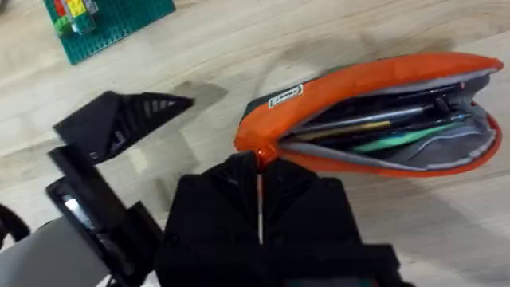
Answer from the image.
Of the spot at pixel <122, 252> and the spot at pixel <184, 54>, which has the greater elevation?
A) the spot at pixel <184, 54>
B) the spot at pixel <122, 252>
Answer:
B
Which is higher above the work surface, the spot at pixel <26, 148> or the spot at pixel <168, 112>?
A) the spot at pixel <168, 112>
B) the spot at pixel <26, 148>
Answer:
A
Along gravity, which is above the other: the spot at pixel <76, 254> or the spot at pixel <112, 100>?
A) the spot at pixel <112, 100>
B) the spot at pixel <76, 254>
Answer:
B
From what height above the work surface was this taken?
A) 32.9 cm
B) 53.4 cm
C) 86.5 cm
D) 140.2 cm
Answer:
A
